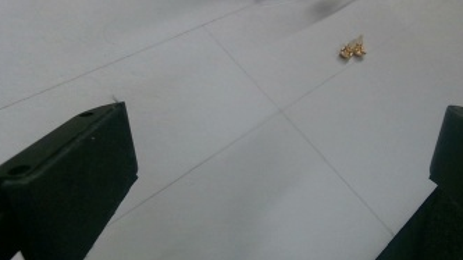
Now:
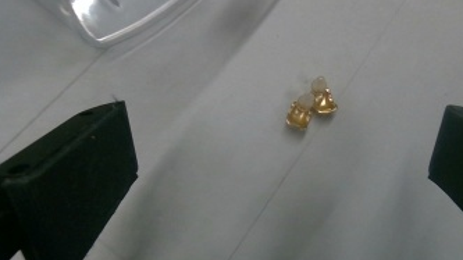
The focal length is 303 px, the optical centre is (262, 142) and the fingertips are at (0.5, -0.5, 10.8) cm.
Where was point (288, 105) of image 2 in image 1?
[342, 46]
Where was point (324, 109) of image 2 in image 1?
[359, 52]
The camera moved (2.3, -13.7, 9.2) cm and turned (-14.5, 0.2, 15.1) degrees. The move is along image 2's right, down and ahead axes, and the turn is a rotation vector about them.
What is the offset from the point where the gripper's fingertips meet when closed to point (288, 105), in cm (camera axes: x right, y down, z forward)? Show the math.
Match in image 1: (342, 46)
Lens distortion: small
Without the rotation = (342, 46) rotated by (14.5, -0.2, -15.1) degrees = (309, -68)
Shift in y = -68 - 105 = -173 px
Pixels from centre = -68 - 142 = -210 px
Depth = (focal length * move down - pixels from centre * move ahead) / shift = (303 * (-13.7) - (-210) * 9.2) / (-173) = (-4151.1 - (-1932)) / (-173) = -2219.1 / (-173) = 12.8 cm
Right of the camera = (x - centre x) * depth / focal length = (288 - 262) * 12.8 / 303 = 1.1 cm
Down from the camera = (y - centre y) * depth / focal length = (105 - 142) * 12.8 / 303 = -1.6 cm
Offset = (right, down, depth) - fingertips = (1.1, -1.6, 12.8) - (0.5, -0.5, 10.8) = (0.6, -1.1, 2.0) cm
If I closed now, would that point be between the fingertips? no
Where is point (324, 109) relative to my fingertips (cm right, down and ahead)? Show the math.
Match in image 1: (359, 52)
Lens distortion: small
Without the rotation = (359, 52) rotated by (14.5, -0.2, -15.1) degrees = (329, -66)
Shift in y = -66 - 109 = -175 px
Pixels from centre = -66 - 142 = -208 px
Depth = (focal length * move down - pixels from centre * move ahead) / shift = (303 * (-13.7) - (-208) * 9.2) / (-175) = (-4151.1 - (-1913.6)) / (-175) = -2237.5 / (-175) = 12.8 cm
Right of the camera = (x - centre x) * depth / focal length = (324 - 262) * 12.8 / 303 = 2.6 cm
Down from the camera = (y - centre y) * depth / focal length = (109 - 142) * 12.8 / 303 = -1.4 cm
Offset = (right, down, depth) - fingertips = (2.6, -1.4, 12.8) - (0.5, -0.5, 10.8) = (2.1, -0.9, 2.0) cm
If I closed now, would that point be between the fingertips? no
